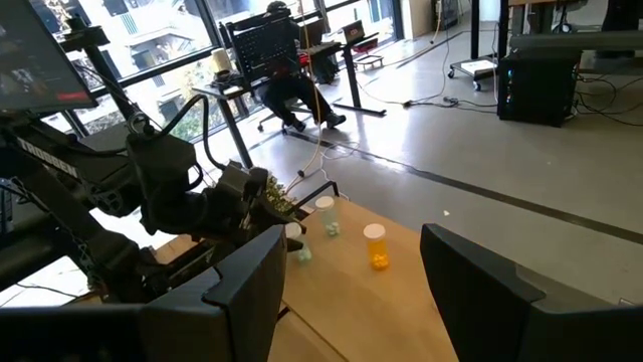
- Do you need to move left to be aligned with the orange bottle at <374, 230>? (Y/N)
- N.
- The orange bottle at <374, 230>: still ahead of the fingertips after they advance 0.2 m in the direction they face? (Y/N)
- Y.
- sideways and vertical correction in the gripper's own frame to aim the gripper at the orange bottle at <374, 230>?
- Right by 0.045 m, down by 0.141 m.
